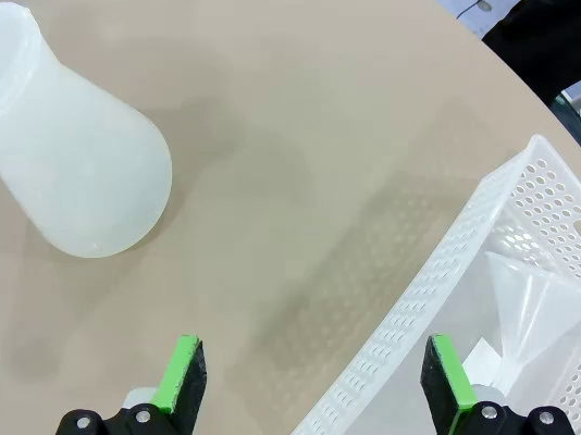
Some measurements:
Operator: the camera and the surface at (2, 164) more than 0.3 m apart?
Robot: No.
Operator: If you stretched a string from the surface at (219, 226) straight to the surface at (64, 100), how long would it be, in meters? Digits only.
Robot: 0.145
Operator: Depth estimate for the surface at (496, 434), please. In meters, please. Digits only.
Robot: 0.077
